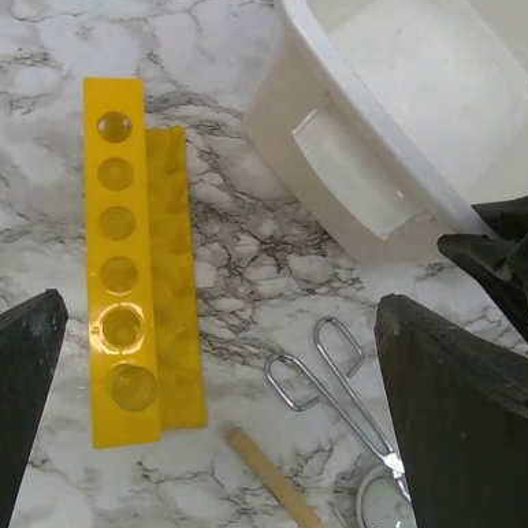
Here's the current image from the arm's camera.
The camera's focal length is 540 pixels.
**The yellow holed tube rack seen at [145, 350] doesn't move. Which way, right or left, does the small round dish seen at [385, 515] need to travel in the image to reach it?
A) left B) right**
A)

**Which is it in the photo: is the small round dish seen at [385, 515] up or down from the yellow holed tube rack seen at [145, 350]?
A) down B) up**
A)

